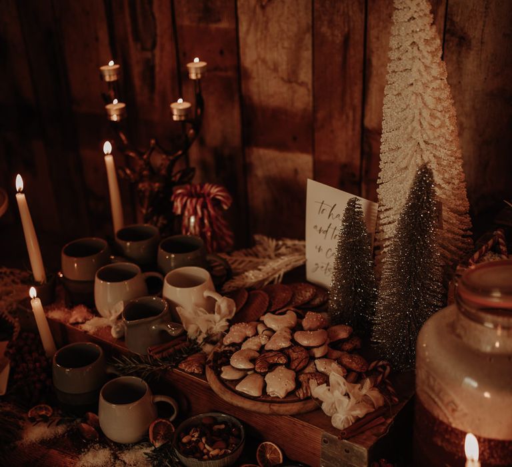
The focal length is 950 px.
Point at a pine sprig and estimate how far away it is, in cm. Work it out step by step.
Location: (153, 363)
Edge pixels: (117, 370), (200, 351)
Size in pixels = sqrt((200 - 117)**2 + (370 - 351)**2) = 85 px
Real size ~ 14.2 cm
Distance = focal length * real size / size in pixels = 950 * 14.2 / 85 = 158.7 cm
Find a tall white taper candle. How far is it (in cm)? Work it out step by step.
Location: (29, 233)
Edge pixels: (17, 175), (41, 281)
Size in pixels = sqrt((41 - 17)**2 + (281 - 175)**2) = 109 px
Real size ~ 20.2 cm
Distance = focal length * real size / size in pixels = 950 * 20.2 / 109 = 176.1 cm
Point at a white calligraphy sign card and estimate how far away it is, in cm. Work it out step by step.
Location: (327, 227)
Edge pixels: (314, 282), (338, 190)
Size in pixels = sqrt((338 - 314)**2 + (282 - 190)**2) = 95 px
Real size ~ 17.0 cm
Distance = focal length * real size / size in pixels = 950 * 17.0 / 95 = 170.0 cm
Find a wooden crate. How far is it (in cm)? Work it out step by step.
Location: (279, 428)
Edge pixels: (57, 343), (401, 449)
Size in pixels = sqrt((401 - 57)**2 + (449 - 343)**2) = 360 px
Real size ~ 55.6 cm
Distance = focal length * real size / size in pixels = 950 * 55.6 / 360 = 146.7 cm
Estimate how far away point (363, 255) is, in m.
1.565
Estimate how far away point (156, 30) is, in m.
2.019
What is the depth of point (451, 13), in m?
1.669
